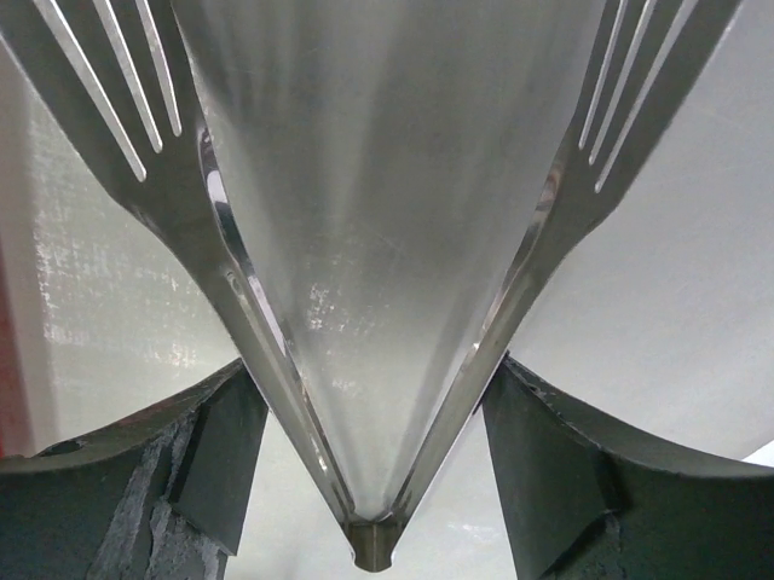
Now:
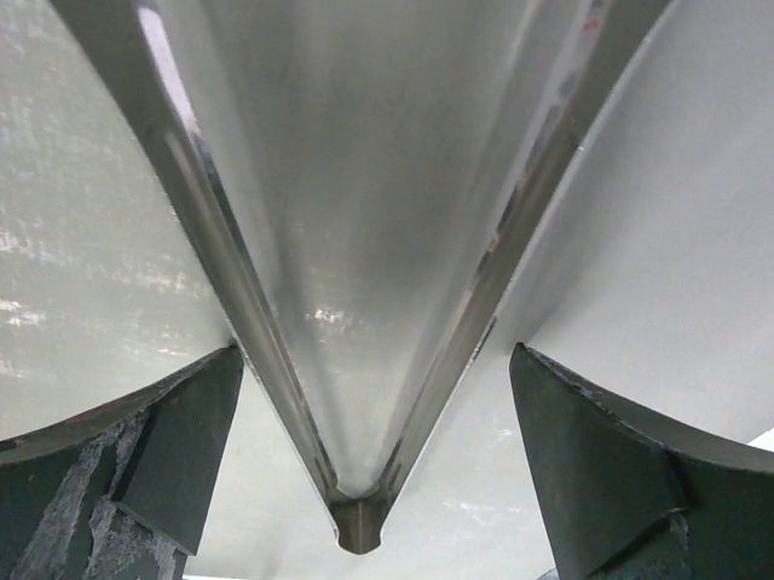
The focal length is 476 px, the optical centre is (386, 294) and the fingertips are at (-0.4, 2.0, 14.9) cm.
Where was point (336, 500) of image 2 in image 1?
[353, 522]
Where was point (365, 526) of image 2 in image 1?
[379, 546]
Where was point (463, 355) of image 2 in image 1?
[469, 395]
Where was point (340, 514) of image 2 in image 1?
[356, 533]
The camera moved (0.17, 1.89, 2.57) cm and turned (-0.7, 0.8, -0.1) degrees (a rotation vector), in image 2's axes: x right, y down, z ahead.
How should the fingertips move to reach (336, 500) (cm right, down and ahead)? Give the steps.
Match in image 1: (353, 522)
Lens distortion: small
With the camera's turn undone = (353, 522) rotated by (0.7, -0.8, 0.1) degrees = (346, 515)
Parallax in y = 515 - 500 = 15 px
Pixels from centre = 515 - 294 = 221 px
Depth = (focal length * move down - pixels from centre * move ahead) / parallax = (476 * 1.89 - 221 * 2.57) / 15 = (899.64 - 567.97) / 15 = 331.67 / 15 = 22.1 cm
Right of the camera = (x - centre x) * depth / focal length = (336 - 386) * 22.1 / 476 = -2.3 cm
Down from the camera = (y - centre y) * depth / focal length = (500 - 294) * 22.1 / 476 = 9.6 cm
Offset = (right, down, depth) - fingertips = (-2.3, 9.6, 22.1) - (-0.4, 2.0, 14.9) = (-1.9, 7.6, 7.2) cm
Is that point where the fingertips would close? no
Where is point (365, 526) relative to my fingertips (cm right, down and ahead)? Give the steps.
Match in image 1: (379, 546)
Lens distortion: small
With the camera's turn undone = (379, 546) rotated by (0.7, -0.8, 0.1) degrees = (372, 539)
Parallax in y = 539 - 526 = 13 px
Pixels from centre = 539 - 294 = 245 px
Depth = (focal length * move down - pixels from centre * move ahead) / parallax = (476 * 1.89 - 245 * 2.57) / 13 = (899.64 - 629.65) / 13 = 269.99 / 13 = 20.8 cm
Right of the camera: about -0.9 cm
Down from the camera: about 10.3 cm
Offset = (right, down, depth) - fingertips = (-0.9, 10.3, 20.8) - (-0.4, 2.0, 14.9) = (-0.5, 8.3, 5.9) cm
Is that point where the fingertips would close? no
